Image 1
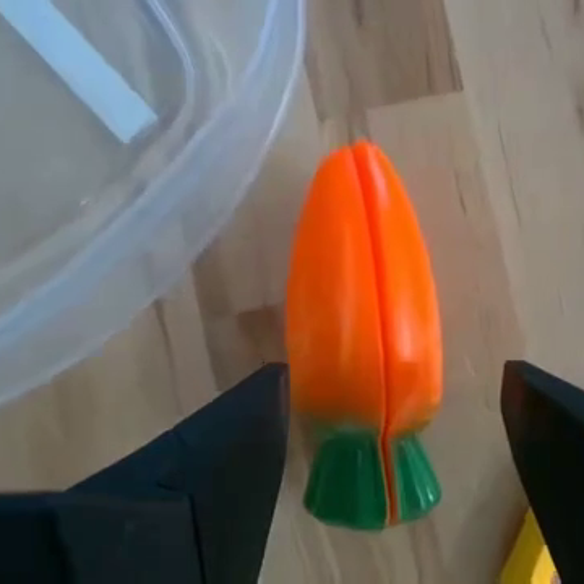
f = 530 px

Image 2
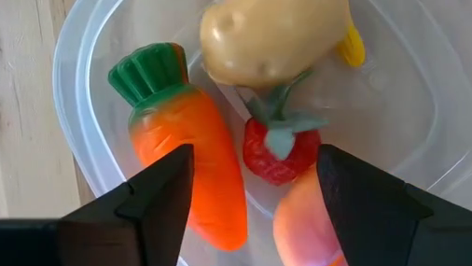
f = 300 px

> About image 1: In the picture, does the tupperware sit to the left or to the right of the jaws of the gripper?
left
